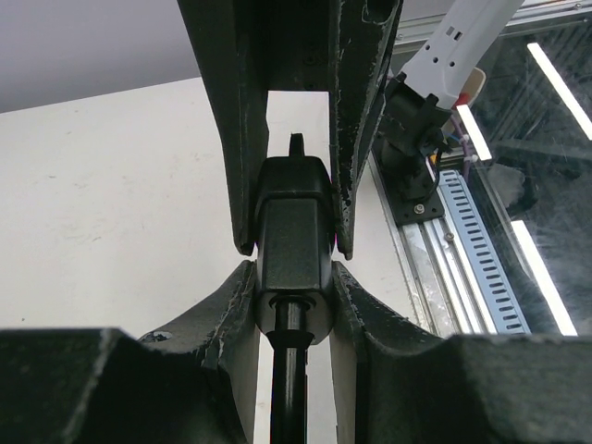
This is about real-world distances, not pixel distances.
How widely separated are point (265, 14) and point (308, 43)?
0.066 ft

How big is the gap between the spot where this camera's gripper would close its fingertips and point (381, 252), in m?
0.36

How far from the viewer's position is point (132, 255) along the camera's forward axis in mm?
509

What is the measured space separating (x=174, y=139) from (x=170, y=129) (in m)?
0.02

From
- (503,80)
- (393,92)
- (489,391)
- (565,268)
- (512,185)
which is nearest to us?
(489,391)

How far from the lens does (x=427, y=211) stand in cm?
50.3

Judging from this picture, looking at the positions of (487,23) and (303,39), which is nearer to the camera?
(303,39)

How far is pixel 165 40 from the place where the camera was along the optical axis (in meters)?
0.63

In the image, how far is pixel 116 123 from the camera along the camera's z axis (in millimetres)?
620

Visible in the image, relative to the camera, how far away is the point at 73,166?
587 millimetres

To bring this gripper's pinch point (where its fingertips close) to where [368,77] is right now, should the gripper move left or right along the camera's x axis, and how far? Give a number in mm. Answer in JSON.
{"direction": "right", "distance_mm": 21}

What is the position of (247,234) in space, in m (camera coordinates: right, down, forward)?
(-0.017, 0.003, 0.127)

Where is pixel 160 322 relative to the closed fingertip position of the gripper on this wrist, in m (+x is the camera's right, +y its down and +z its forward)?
(-0.176, 0.107, 0.317)

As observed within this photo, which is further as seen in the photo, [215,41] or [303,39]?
[303,39]

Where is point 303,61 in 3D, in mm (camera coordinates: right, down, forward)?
(3, -67, 148)

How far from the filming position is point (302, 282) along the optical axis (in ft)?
0.33

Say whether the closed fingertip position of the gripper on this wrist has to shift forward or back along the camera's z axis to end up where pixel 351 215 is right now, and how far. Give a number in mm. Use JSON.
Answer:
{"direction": "back", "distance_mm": 26}

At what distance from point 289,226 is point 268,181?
0.02 m

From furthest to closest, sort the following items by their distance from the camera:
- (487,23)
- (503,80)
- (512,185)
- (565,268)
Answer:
(503,80) > (512,185) > (565,268) > (487,23)

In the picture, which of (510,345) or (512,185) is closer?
(510,345)

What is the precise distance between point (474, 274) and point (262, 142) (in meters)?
0.42

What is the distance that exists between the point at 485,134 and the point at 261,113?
0.53 metres

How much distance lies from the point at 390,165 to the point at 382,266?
145 mm

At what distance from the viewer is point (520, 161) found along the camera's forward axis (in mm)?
537

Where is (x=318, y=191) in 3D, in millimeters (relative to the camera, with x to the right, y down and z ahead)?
(7, -11, 117)

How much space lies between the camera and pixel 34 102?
0.69m

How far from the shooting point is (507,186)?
0.52 metres
